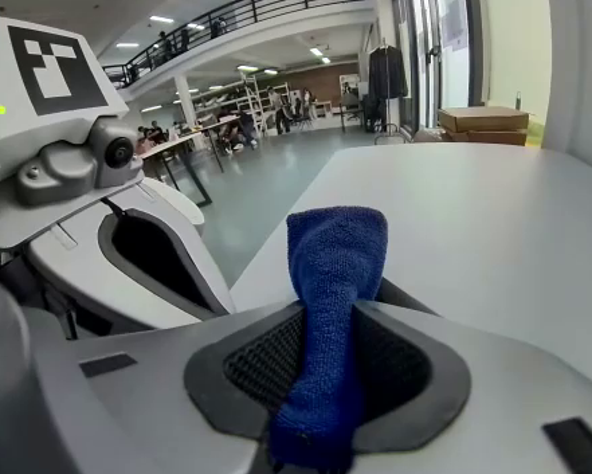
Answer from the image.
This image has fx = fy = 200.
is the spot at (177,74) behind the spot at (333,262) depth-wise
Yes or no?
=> Yes
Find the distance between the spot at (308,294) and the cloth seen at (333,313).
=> 0.7 inches
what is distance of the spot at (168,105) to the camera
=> 176.1 inches
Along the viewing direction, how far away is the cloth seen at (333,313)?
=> 4.0 inches
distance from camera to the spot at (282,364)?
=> 3.4 inches
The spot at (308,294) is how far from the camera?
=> 4.3 inches
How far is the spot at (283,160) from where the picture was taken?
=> 125.4 inches
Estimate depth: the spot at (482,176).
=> 8.6 inches
